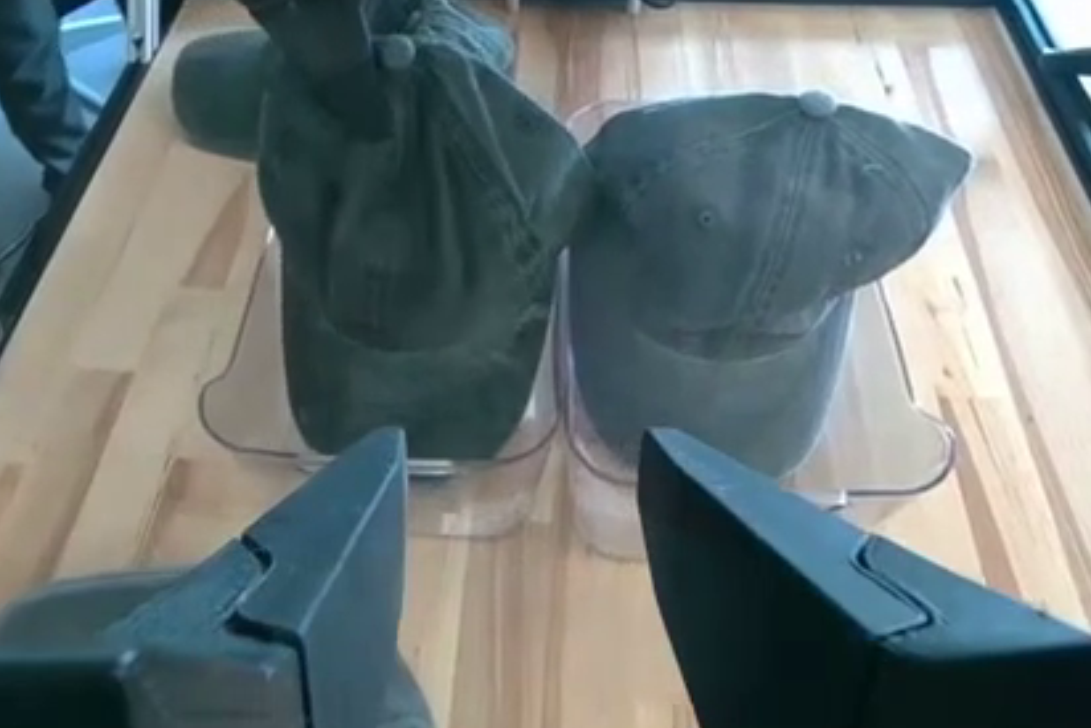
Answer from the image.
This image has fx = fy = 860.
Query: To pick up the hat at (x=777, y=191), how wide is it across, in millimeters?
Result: 148 millimeters.
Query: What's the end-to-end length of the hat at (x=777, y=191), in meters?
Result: 0.216 meters.
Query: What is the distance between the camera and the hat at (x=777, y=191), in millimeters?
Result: 382 millimeters.
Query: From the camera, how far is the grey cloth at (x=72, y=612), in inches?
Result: 15.8 inches.
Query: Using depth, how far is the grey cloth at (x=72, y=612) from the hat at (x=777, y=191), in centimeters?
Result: 38.2 centimeters.
